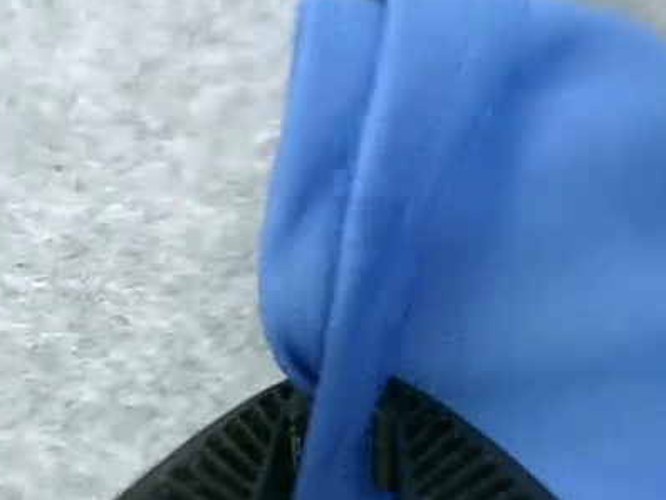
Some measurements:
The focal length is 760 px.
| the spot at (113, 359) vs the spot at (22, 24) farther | the spot at (113, 359) |
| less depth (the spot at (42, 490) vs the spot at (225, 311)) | the spot at (225, 311) |
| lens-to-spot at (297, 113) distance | 113 mm |
